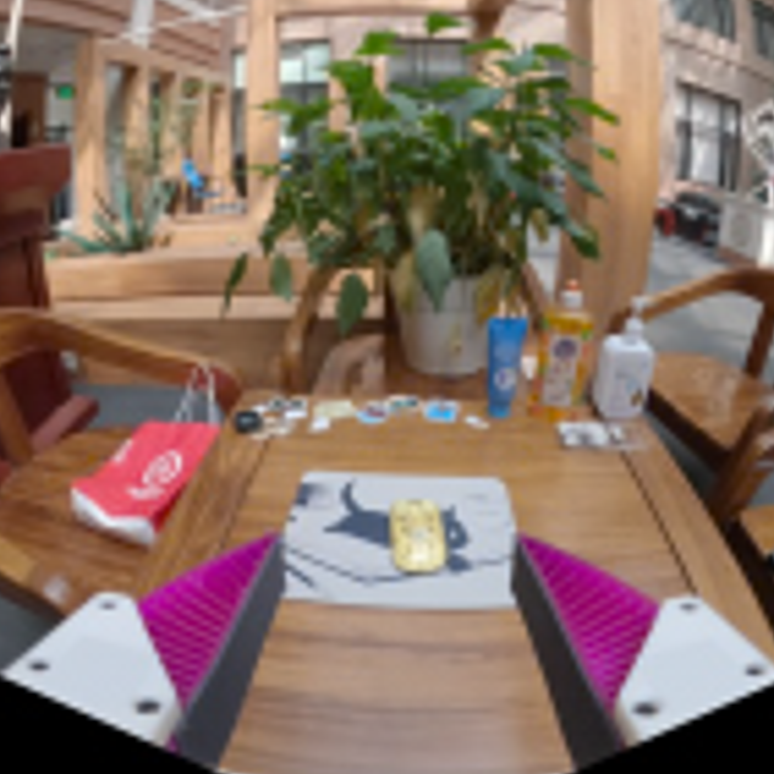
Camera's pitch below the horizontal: 28 deg
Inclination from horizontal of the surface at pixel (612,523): 0 deg
